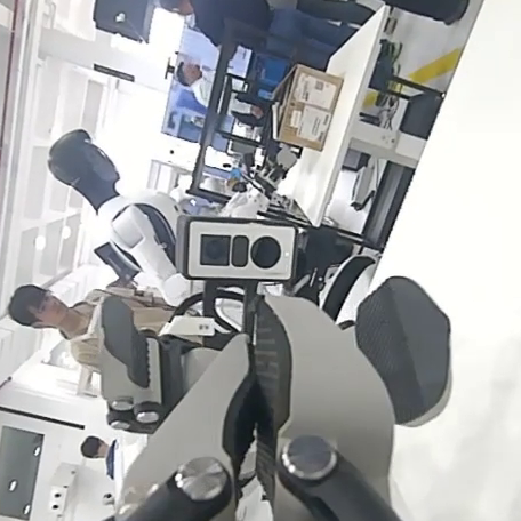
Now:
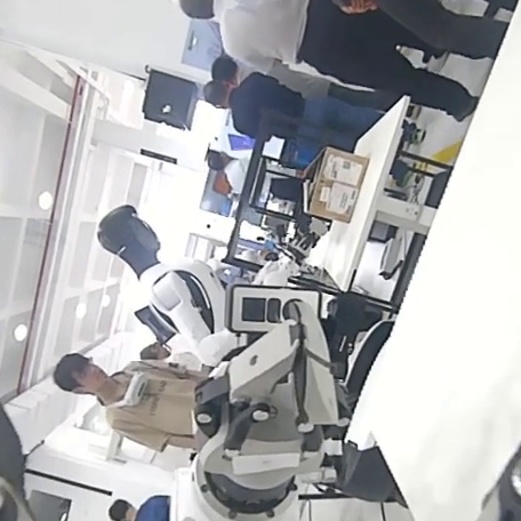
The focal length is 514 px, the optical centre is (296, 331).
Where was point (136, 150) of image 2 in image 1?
[89, 65]
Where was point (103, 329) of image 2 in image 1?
[65, 263]
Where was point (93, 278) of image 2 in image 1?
[50, 208]
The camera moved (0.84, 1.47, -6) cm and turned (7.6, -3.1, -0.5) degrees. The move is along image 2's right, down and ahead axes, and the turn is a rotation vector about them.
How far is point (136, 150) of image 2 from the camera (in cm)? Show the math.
In image 1: (89, 65)
Lens distortion: small
Corrected for the turn = (89, 65) rotated by (-7.6, 3.1, 0.5) degrees = (133, 149)
Disparity in x = 133 - 136 = -3 px, too small to triangulate
Depth ≈ 491.8 cm
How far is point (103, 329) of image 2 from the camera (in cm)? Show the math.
In image 1: (65, 263)
Lens distortion: small
Corrected for the turn = (65, 263) rotated by (-7.6, 3.1, 0.5) degrees = (100, 331)
Disparity in x = 100 - 103 = -3 px, too small to triangulate
Depth ≈ 560.9 cm
